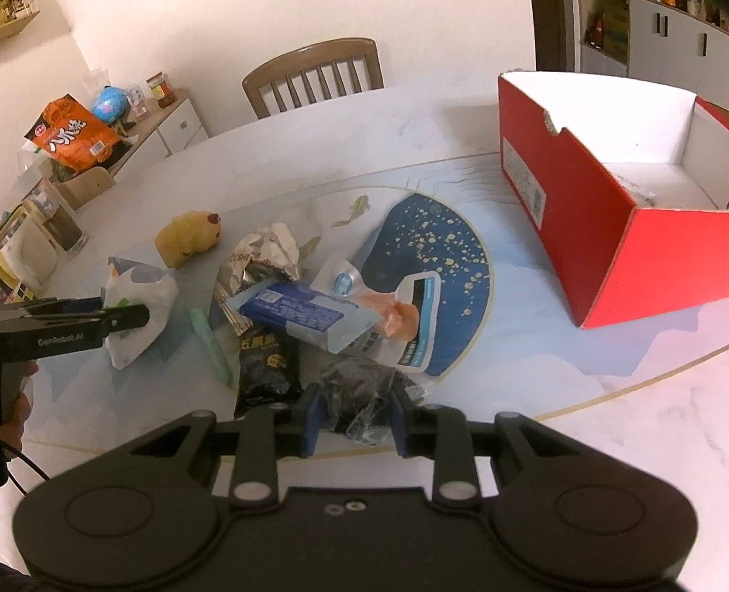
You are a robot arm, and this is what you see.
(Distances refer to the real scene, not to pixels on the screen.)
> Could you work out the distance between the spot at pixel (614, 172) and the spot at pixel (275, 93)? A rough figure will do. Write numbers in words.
One hundred six centimetres
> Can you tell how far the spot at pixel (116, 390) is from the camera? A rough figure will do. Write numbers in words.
Twenty-seven centimetres
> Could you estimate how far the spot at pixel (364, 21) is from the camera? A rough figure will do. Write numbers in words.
Ninety centimetres
